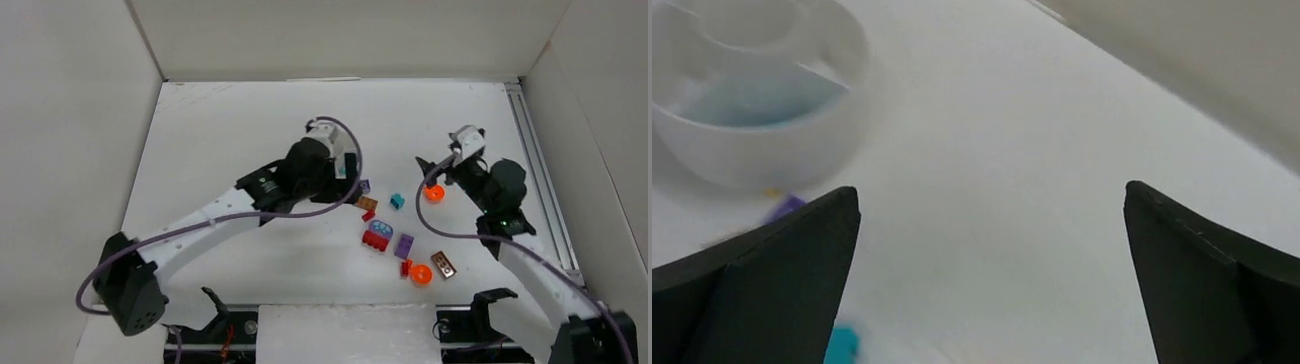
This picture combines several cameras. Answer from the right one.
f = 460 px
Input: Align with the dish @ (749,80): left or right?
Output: I'd say left.
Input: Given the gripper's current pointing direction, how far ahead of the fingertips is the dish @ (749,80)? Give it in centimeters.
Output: Close to 14.1 cm.
